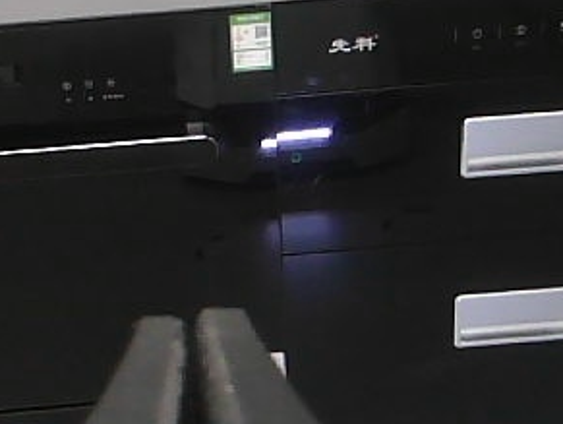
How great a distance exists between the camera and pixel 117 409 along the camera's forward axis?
0.09 metres

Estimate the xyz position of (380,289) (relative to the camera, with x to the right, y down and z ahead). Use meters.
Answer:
(0.118, 0.094, 1.193)

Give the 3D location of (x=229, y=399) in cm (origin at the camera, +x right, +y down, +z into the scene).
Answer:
(-0.5, 1.8, 9.5)

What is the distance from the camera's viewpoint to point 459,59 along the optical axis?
1062 millimetres

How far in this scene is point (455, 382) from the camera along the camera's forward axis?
1276mm

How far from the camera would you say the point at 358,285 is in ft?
3.89

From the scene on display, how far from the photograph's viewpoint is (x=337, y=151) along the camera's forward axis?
1.10m

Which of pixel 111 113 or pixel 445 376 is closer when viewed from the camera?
pixel 111 113

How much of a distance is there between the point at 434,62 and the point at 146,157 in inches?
13.10

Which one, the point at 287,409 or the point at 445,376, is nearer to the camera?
the point at 287,409

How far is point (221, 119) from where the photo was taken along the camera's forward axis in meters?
1.06

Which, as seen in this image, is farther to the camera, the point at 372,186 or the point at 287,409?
the point at 372,186

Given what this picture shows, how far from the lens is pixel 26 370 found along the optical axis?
3.844 feet

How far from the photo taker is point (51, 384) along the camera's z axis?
1.19 metres

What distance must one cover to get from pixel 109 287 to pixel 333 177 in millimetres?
296

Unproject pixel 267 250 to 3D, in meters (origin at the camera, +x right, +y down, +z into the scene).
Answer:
(-0.017, 0.046, 1.143)

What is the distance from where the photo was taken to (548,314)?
1242mm

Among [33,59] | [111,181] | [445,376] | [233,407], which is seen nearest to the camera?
[233,407]

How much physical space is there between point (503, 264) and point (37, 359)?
0.58 meters

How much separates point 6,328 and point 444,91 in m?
0.58

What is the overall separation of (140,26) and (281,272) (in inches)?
13.71

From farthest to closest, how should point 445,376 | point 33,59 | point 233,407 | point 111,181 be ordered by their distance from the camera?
point 445,376 > point 111,181 > point 33,59 > point 233,407

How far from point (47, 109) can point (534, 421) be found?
0.76 metres
